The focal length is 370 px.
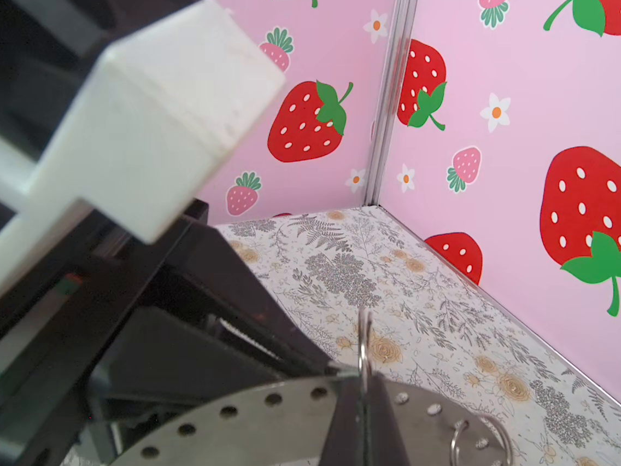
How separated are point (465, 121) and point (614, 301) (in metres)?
0.368

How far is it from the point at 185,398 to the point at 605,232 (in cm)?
57.2

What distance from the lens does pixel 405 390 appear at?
4.32 inches

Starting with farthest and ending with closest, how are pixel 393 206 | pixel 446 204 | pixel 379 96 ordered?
1. pixel 393 206
2. pixel 379 96
3. pixel 446 204

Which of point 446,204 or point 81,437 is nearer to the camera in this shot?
point 81,437

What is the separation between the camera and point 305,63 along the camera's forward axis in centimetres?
72.5

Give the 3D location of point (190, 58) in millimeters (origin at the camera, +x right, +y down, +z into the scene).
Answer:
(-17, -24, 55)

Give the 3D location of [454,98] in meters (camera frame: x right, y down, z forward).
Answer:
(0.284, -0.247, 0.668)

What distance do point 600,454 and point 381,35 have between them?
2.478ft

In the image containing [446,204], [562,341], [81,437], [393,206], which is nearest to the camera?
[81,437]

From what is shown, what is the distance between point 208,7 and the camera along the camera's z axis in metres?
0.064

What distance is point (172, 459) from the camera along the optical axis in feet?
0.381

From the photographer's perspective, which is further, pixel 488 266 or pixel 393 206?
pixel 393 206

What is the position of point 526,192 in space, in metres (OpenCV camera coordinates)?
(0.361, -0.062, 0.562)

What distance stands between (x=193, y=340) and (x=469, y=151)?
2.175 ft

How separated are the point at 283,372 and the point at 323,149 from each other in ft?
2.417

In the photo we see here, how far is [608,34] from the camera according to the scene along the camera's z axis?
1.376ft

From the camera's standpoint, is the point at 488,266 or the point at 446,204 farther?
the point at 446,204

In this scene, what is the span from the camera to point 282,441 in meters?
0.120

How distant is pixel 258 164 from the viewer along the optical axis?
78.7cm

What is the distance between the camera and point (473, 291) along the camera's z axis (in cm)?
63.3

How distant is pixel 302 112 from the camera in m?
0.772

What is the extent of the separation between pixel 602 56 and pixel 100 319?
61.2 cm
